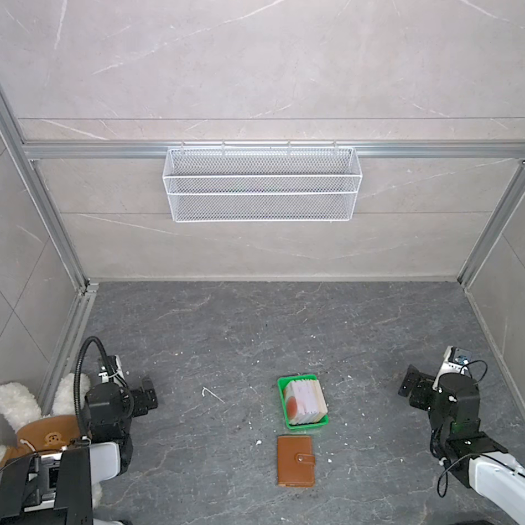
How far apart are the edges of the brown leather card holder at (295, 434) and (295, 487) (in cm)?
11.0
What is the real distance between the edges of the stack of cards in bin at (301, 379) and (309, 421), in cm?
9.7
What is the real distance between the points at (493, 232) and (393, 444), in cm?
65.5
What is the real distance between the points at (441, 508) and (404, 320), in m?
0.497
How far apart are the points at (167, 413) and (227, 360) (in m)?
0.203
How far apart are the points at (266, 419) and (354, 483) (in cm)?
23.5
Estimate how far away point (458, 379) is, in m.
0.685
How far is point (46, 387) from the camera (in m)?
1.058
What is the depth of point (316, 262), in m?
1.224
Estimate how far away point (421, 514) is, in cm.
81.8
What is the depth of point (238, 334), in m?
1.105
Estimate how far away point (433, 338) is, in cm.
109.9
